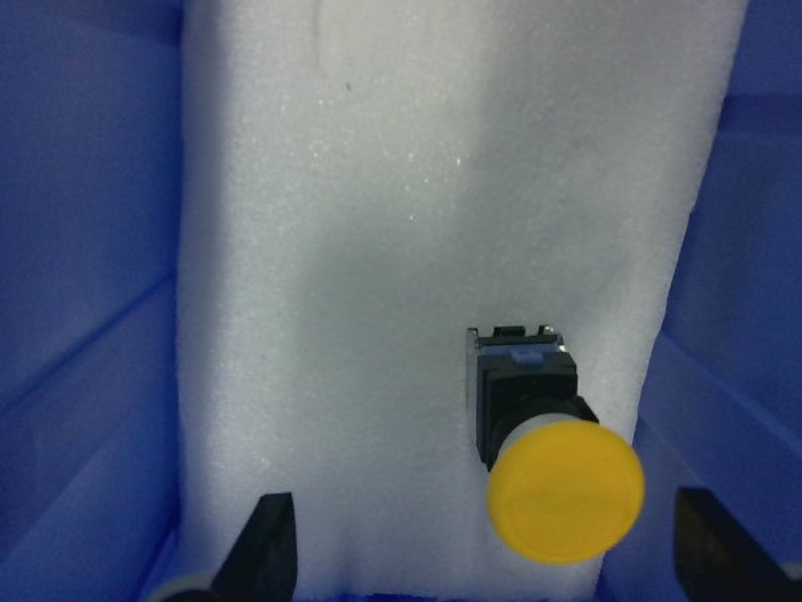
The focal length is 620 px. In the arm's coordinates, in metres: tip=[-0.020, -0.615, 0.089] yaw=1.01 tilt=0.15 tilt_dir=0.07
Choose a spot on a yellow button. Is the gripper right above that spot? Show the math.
Yellow button: pixel (566, 488)
Where the gripper would land: (479, 505)
Offset right in the picture ≈ 0.018 m
Offset up in the picture ≈ 0.013 m
Picture right, in the arm's axes = (cos(yaw), sin(yaw)) = (cos(1.01), sin(1.01)) = (0.532, 0.847)
Picture up, in the arm's axes = (-sin(yaw), cos(yaw)) = (-0.847, 0.532)
Move = offset right · picture right + offset up · picture up = 0.018 · (0.532, 0.847) + 0.013 · (-0.847, 0.532) = (-0.001, 0.022) m
New position = tip + move = (-0.020, -0.615) + (-0.001, 0.022) = (-0.021, -0.593) m
Length of the move = √((-0.001)² + 0.022²) = 0.022 m
Lined up (within 0.02 m)? 0.022 ≥ 0.02, so no
